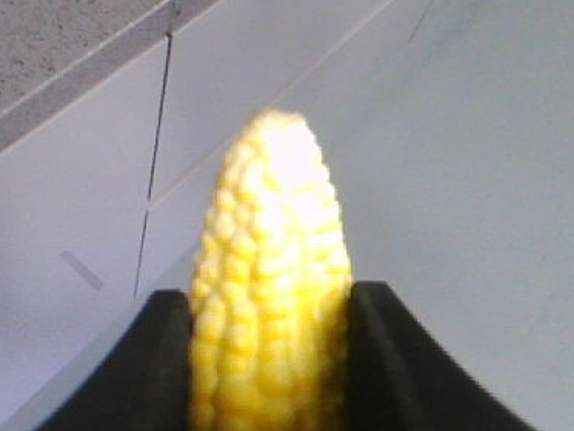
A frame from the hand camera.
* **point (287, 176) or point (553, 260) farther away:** point (553, 260)
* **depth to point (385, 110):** 1.7 m
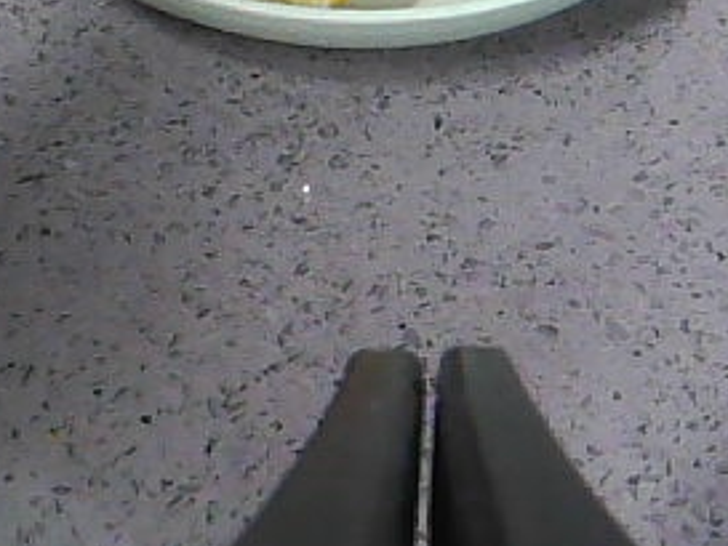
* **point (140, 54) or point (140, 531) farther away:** point (140, 54)
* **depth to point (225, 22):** 0.3 m
